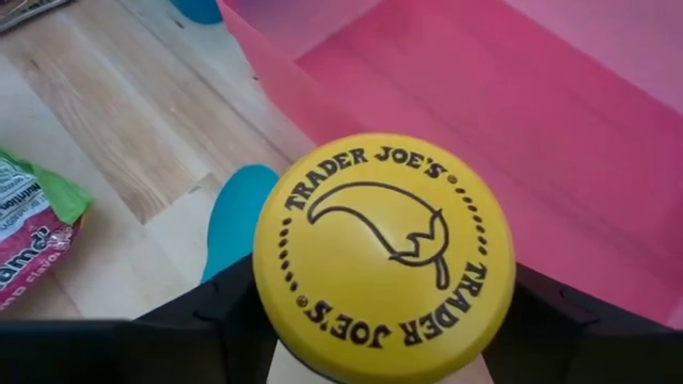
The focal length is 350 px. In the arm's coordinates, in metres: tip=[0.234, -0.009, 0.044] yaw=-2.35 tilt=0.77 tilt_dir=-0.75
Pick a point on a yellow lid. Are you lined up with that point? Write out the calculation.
Yellow lid: pixel (384, 251)
Going straight down, the gripper lands at: (376, 253)
Offset right in the picture ≈ -0.001 m
Offset up in the picture ≈ -0.011 m
Picture right, in the arm's axes = (cos(yaw), sin(yaw)) = (cos(-2.35), sin(-2.35)) = (-0.703, -0.711)
Picture up, in the arm's axes = (-sin(yaw), cos(yaw)) = (0.711, -0.703)
Move = offset right × picture right + offset up × picture up = -0.001 × (-0.703, -0.711) + (-0.011) × (0.711, -0.703) = (-0.007, 0.008) m
New position = tip + move = (0.234, -0.009) + (-0.007, 0.008) = (0.227, -0.001) m
Length of the move = √((-0.007)² + 0.008²) = 0.011 m
Lined up (within 0.02 m)? 0.011 < 0.02, so yes
